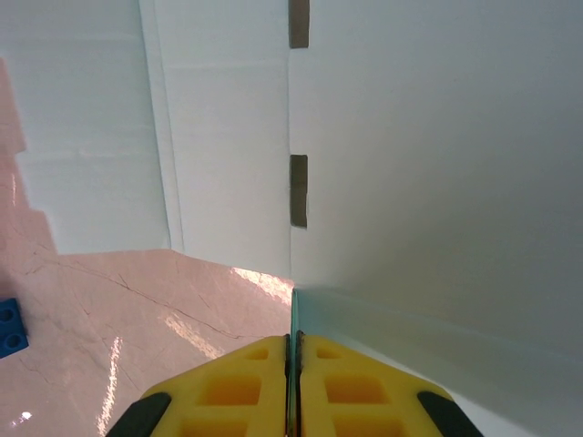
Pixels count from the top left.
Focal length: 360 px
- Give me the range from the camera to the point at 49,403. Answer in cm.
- 21.4 centimetres.
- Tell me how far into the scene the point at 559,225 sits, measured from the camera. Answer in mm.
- 76 millimetres.
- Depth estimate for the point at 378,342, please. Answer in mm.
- 102 millimetres.
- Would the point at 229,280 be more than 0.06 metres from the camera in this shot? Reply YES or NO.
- YES.
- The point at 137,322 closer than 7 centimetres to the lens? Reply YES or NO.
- NO.
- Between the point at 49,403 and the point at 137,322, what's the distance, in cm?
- 11.7 centimetres.
